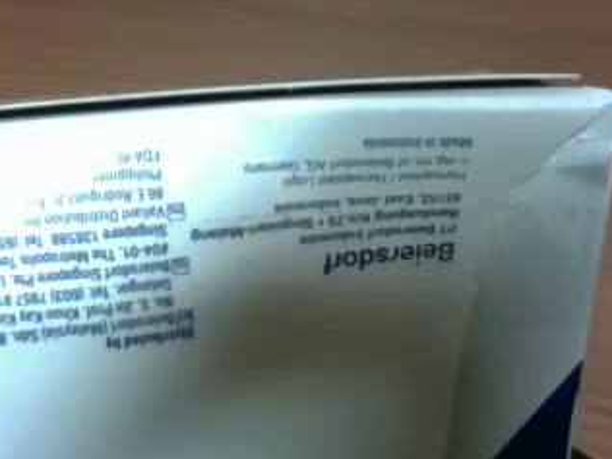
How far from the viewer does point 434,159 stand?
63mm

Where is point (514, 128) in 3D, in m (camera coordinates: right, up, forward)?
(0.020, 0.010, 0.064)

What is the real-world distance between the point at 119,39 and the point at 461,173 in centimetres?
35.7

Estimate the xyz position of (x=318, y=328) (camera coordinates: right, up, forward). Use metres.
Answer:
(0.001, -0.010, 0.067)

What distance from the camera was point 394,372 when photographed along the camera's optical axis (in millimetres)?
70

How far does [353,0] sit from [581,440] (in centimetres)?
27.6

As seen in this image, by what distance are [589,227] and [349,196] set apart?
0.98 inches

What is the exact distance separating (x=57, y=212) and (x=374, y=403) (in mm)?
40

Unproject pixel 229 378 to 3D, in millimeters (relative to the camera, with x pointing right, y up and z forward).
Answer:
(-8, -16, 68)

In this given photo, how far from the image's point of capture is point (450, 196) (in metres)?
0.065

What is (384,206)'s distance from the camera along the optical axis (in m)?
0.064

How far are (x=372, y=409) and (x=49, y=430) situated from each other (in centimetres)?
3.6

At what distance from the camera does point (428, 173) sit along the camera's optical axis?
0.209 ft

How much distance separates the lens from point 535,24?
14.90 inches

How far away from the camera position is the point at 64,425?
0.218 ft

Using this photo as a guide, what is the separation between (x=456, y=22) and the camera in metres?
0.379

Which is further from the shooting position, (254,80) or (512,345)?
(254,80)

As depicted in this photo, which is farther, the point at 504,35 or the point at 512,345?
the point at 504,35

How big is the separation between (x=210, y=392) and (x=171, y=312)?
1.0 centimetres

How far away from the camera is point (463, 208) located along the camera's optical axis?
66mm

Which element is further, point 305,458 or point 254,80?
point 254,80
